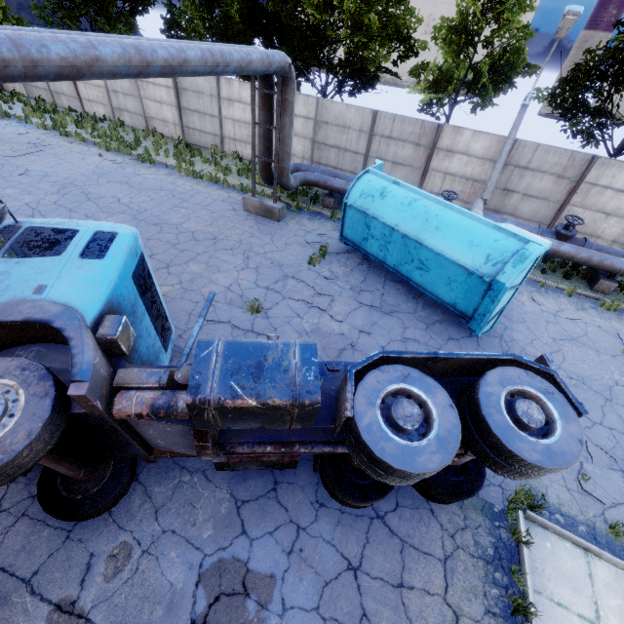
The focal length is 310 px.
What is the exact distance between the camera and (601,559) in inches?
201

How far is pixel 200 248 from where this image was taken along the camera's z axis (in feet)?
34.9

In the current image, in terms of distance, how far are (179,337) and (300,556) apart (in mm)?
5180

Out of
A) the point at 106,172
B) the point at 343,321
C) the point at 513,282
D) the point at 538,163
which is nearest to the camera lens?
the point at 513,282

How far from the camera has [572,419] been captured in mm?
3791

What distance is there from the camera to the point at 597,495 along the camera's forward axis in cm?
578

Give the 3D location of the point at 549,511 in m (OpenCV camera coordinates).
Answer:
(4.24, 3.56, 5.57)

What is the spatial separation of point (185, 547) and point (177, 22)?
26576mm

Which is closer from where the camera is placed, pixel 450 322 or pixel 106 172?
pixel 450 322

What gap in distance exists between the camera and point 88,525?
466 cm

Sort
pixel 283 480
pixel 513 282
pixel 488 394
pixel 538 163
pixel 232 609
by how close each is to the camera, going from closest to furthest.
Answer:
1. pixel 488 394
2. pixel 232 609
3. pixel 283 480
4. pixel 513 282
5. pixel 538 163

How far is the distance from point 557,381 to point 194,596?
5.65m

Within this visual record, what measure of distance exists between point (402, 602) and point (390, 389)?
3.27 metres

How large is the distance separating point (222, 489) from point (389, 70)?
1989 centimetres

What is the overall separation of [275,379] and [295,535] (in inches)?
123

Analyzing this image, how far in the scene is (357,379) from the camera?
4402 mm

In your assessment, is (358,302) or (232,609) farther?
(358,302)

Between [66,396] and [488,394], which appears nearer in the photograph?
[66,396]

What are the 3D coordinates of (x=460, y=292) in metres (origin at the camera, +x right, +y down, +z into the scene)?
(3.93, -0.50, 8.25)

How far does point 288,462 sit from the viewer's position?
17.0 ft

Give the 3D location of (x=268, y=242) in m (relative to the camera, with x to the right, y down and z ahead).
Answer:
(-1.60, -2.56, 11.48)

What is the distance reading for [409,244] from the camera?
8898 millimetres

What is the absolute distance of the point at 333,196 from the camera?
14211 millimetres
